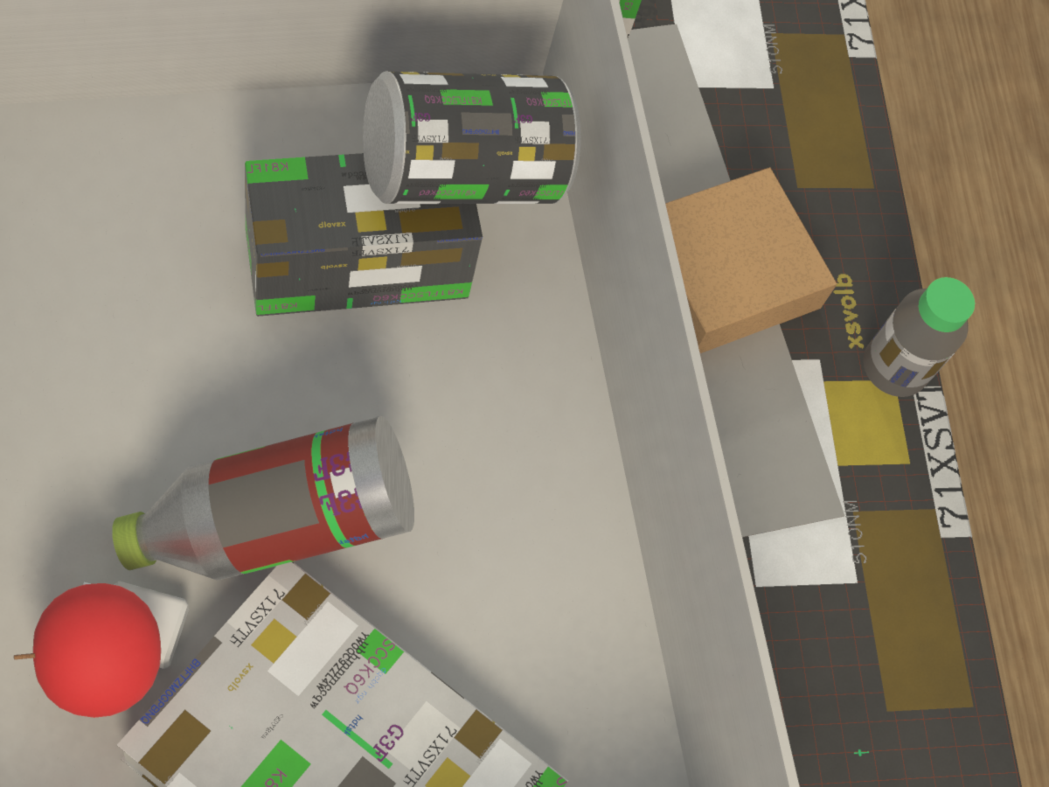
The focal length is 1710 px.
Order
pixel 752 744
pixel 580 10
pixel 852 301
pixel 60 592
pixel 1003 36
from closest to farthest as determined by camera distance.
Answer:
pixel 752 744, pixel 60 592, pixel 580 10, pixel 852 301, pixel 1003 36

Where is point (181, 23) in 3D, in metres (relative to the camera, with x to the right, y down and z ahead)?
(-0.205, -0.222, 1.025)

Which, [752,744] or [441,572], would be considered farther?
[441,572]

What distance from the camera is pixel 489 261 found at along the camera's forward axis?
107.7 cm

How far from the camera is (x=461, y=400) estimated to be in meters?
1.03

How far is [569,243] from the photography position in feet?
3.58

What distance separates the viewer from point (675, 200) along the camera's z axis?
3.535 ft

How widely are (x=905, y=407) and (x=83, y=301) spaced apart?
1.680ft

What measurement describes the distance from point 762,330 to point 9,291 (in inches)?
18.27

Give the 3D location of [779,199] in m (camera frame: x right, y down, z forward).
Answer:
(0.162, -0.123, 1.090)

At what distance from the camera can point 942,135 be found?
2.10m

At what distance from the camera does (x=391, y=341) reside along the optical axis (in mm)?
1044

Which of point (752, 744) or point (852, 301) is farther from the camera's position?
point (852, 301)

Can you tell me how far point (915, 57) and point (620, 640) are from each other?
4.442ft

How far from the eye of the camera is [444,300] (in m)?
1.06

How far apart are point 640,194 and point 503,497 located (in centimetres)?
20.0

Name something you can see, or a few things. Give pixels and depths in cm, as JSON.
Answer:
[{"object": "bottle", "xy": [275, 504], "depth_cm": 89.5}, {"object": "can", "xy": [470, 138], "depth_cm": 94.7}]

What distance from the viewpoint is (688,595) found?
92.6 cm
